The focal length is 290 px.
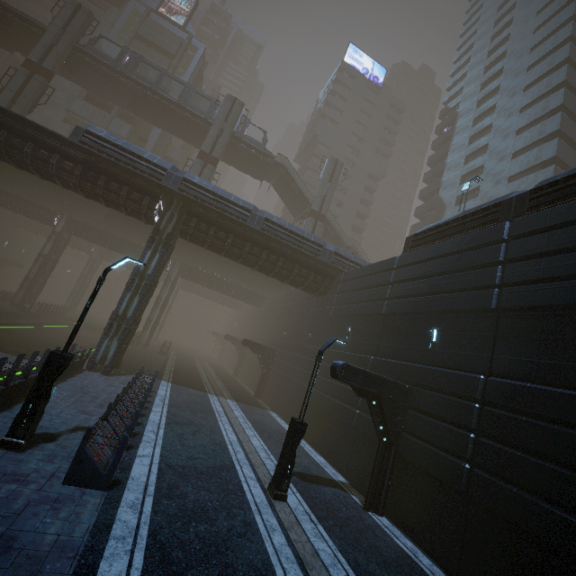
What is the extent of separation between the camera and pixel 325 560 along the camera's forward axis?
23.8 feet

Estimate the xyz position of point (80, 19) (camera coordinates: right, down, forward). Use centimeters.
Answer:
(-2043, -2645, 2836)

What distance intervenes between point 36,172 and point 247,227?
13.5 meters

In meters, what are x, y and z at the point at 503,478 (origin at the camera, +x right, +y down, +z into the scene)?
(6.05, 5.34, 8.09)

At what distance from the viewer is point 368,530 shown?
31.2 feet

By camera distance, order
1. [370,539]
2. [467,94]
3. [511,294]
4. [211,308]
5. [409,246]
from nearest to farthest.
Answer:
1. [370,539]
2. [511,294]
3. [409,246]
4. [467,94]
5. [211,308]

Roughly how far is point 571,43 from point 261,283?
40.1 metres

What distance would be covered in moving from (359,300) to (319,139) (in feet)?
151

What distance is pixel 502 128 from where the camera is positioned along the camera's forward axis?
3250cm

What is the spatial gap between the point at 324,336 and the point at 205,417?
9.77 metres

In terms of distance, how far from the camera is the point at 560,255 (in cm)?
897

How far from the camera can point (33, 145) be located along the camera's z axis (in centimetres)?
1684

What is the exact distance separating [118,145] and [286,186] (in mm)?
23273

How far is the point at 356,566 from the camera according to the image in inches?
292

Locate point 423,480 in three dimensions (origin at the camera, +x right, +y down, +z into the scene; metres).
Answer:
(4.85, 6.88, 10.30)

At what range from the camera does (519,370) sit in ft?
29.1

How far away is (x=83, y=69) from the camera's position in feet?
102

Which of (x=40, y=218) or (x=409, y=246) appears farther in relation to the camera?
(x=40, y=218)

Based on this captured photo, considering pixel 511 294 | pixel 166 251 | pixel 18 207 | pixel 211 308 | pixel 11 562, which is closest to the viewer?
pixel 11 562

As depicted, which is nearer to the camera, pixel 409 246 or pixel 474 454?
pixel 474 454

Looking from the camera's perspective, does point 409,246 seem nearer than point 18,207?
Yes

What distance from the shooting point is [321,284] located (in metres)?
22.7

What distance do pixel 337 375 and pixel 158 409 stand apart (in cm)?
937
